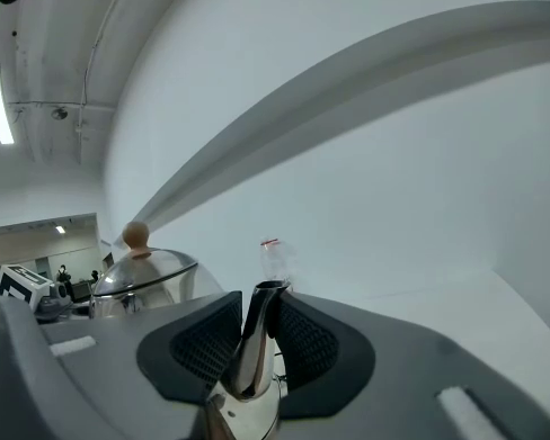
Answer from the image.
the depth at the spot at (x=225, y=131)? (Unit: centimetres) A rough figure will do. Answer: ~54 centimetres
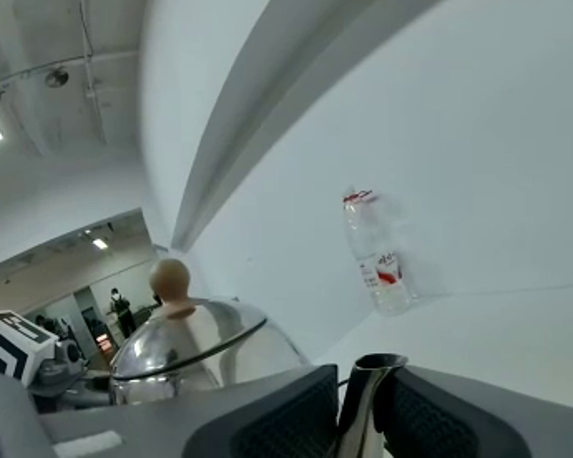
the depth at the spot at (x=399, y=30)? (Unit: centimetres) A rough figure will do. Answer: ~38 centimetres
